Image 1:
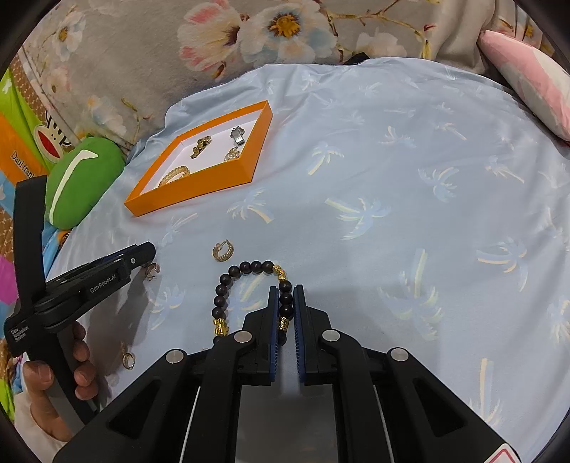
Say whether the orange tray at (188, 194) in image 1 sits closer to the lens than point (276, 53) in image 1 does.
yes
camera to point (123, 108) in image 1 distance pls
~43.3cm
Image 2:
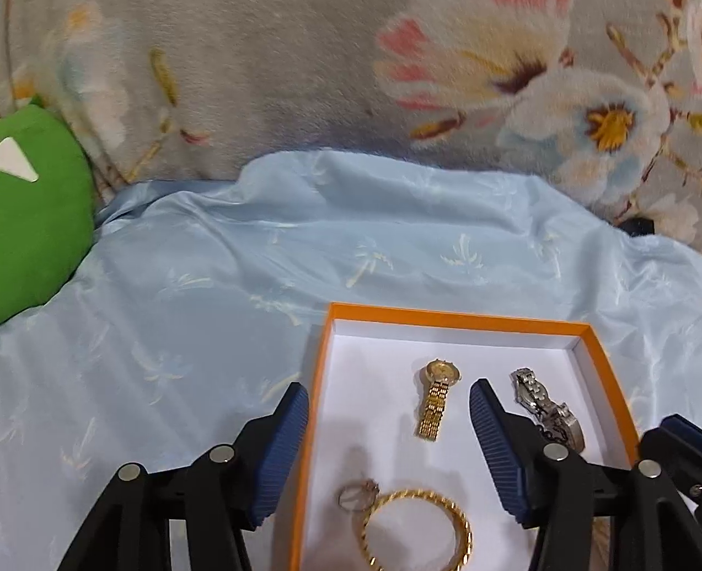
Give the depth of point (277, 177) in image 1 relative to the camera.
~21.6cm
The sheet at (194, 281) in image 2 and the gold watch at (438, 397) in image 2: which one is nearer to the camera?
the gold watch
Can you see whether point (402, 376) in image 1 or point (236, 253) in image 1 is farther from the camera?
point (236, 253) in image 1
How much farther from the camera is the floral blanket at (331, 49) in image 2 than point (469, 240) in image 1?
14.5cm
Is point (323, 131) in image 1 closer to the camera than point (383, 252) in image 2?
yes
